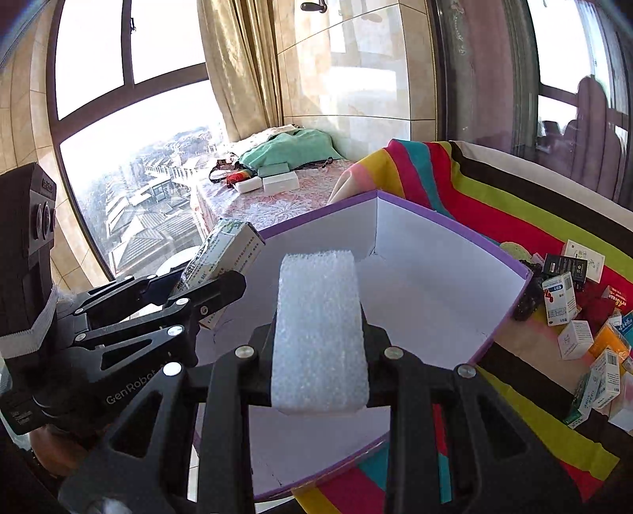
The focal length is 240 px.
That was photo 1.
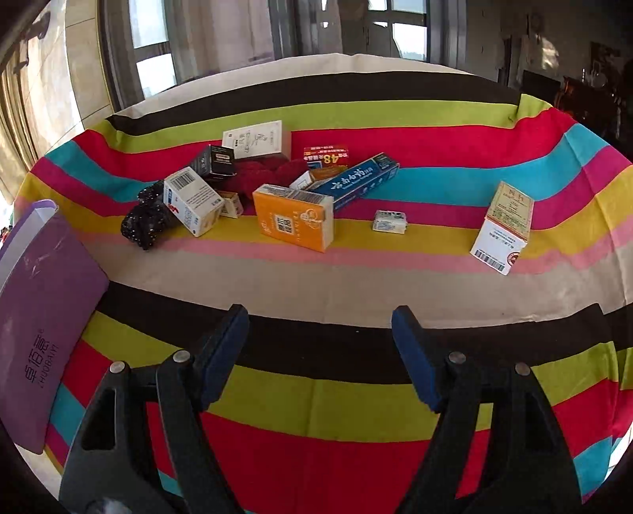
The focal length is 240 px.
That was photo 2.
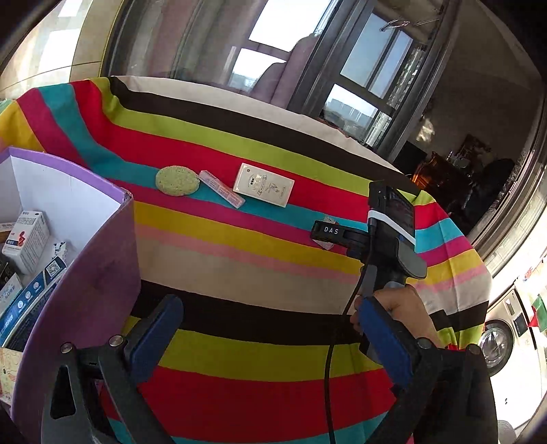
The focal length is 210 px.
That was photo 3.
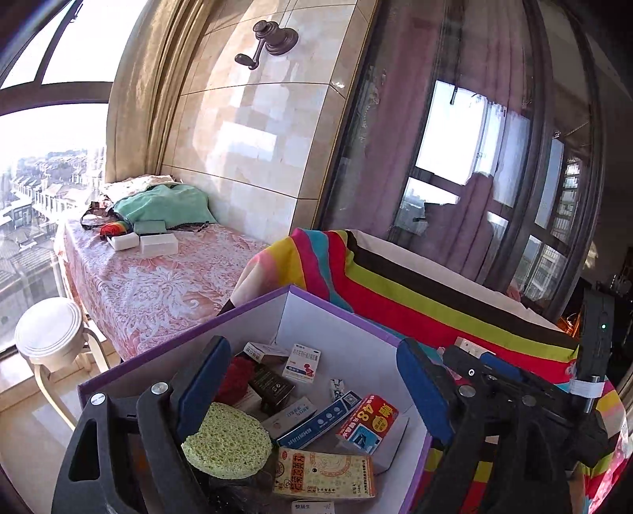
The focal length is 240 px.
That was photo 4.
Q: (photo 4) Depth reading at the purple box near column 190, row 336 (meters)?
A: roughly 0.206 m
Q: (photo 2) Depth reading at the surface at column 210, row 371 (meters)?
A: roughly 0.067 m
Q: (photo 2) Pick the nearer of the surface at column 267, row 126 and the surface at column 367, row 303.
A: the surface at column 367, row 303
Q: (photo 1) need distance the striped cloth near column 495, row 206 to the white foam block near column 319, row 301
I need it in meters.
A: roughly 0.482 m
